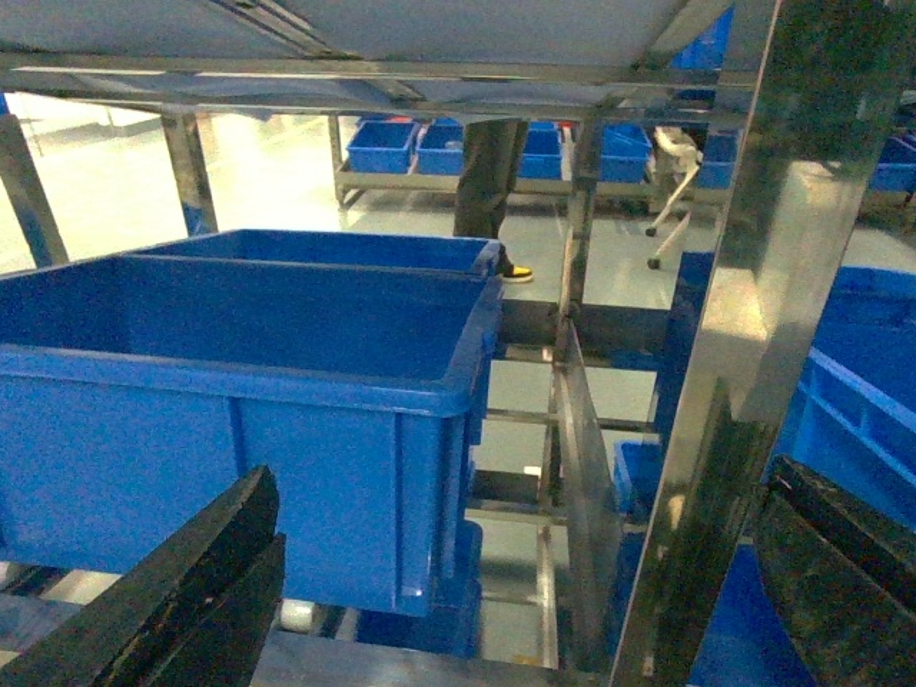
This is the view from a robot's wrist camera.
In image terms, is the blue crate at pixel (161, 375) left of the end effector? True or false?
True.
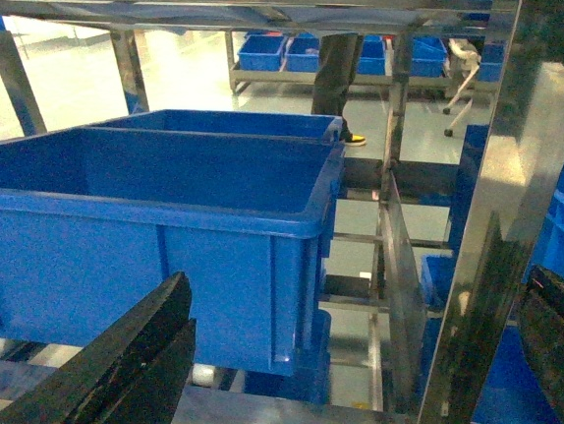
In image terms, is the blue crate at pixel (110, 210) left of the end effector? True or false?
True.
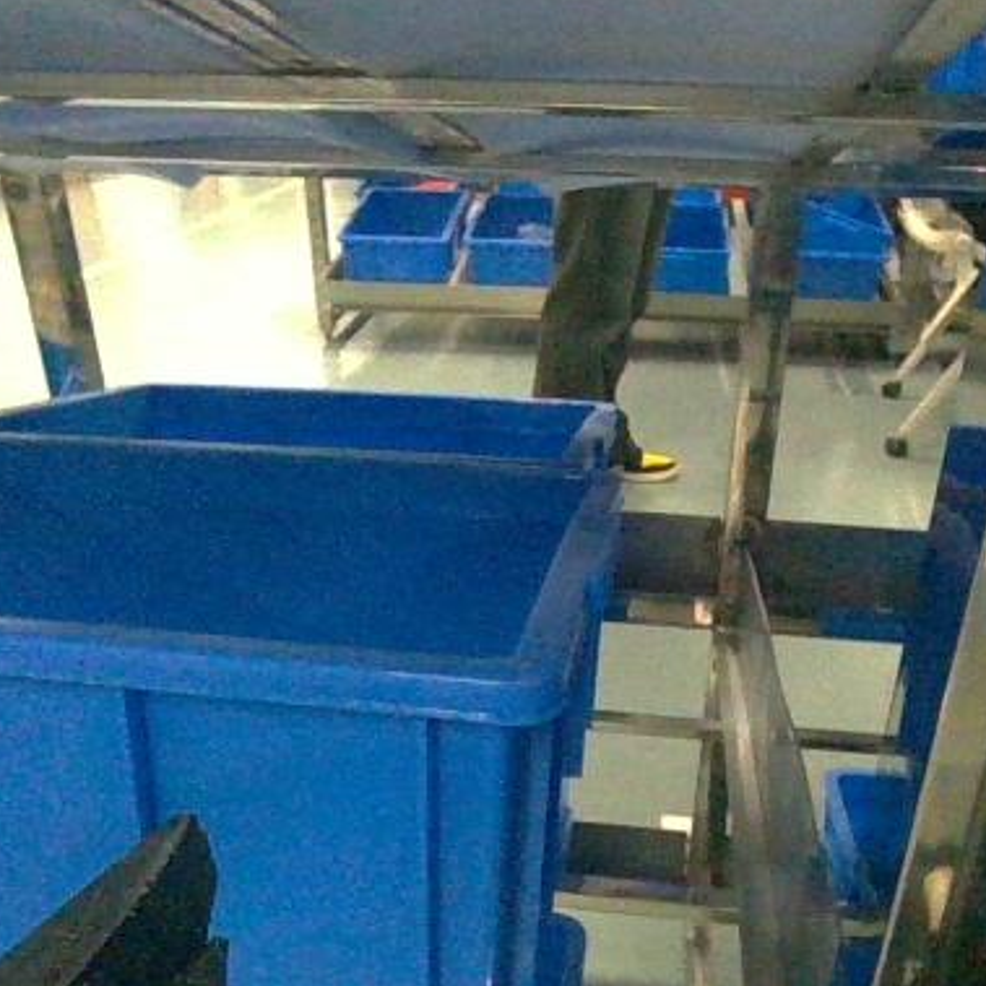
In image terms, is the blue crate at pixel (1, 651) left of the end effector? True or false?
True.
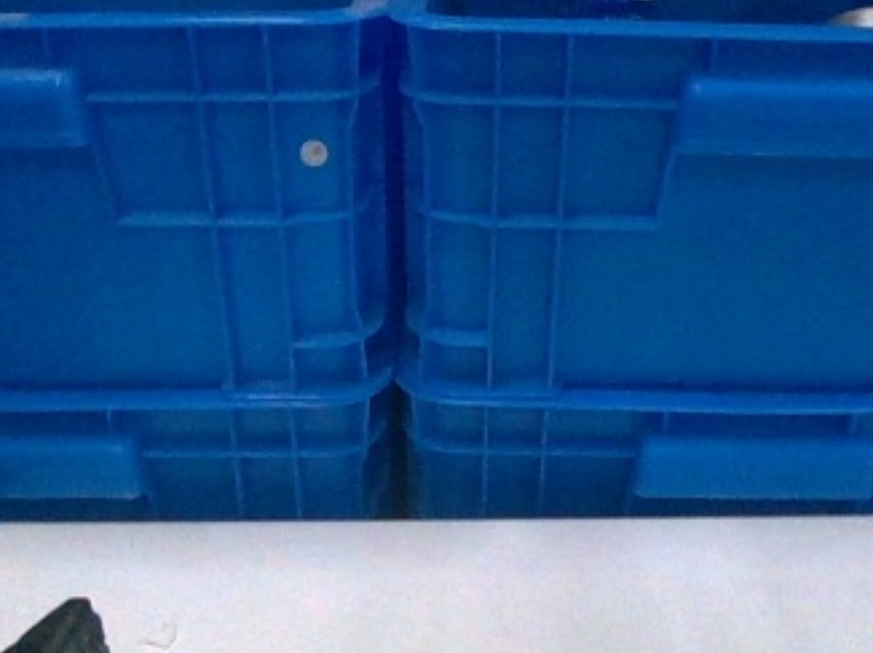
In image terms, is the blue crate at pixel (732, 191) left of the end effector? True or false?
False.
